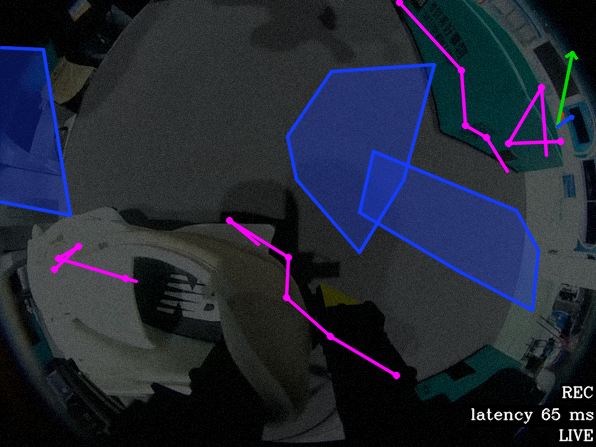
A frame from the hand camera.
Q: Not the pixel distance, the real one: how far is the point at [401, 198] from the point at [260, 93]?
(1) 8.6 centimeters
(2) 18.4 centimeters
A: 2
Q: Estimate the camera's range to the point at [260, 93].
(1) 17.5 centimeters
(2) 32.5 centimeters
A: 1
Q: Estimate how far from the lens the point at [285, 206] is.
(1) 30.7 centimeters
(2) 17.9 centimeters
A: 2
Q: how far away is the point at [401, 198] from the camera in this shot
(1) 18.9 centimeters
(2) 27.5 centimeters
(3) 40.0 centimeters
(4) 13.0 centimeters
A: 1
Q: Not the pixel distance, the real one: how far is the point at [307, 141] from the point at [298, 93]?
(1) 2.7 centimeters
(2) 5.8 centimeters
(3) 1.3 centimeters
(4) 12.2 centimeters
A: 2
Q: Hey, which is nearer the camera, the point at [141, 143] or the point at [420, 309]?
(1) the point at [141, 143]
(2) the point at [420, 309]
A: 1
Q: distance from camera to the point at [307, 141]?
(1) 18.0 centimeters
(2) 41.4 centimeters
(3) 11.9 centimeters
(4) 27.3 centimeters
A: 1
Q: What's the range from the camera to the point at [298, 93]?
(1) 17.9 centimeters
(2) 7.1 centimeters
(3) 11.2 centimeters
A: 1
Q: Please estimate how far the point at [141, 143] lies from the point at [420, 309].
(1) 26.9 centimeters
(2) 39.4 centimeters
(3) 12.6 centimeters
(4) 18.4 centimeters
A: 2
